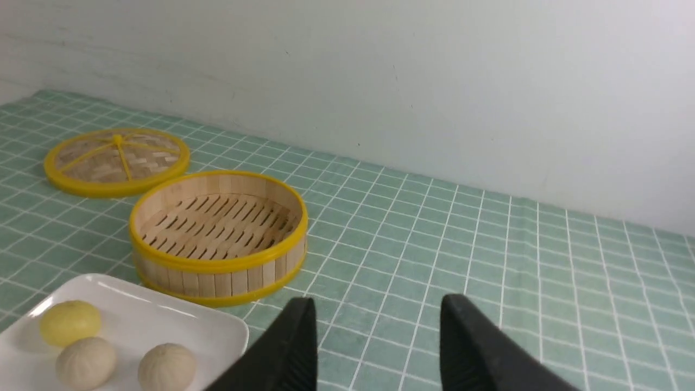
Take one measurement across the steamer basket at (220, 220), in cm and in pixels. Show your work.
True span ≈ 20.7 cm
Edge pixels: (131, 238), (305, 238)
Span in the image = 305 - 131 = 174 px
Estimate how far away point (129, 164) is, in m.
0.82
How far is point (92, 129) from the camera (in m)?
0.99
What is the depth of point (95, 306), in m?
0.56
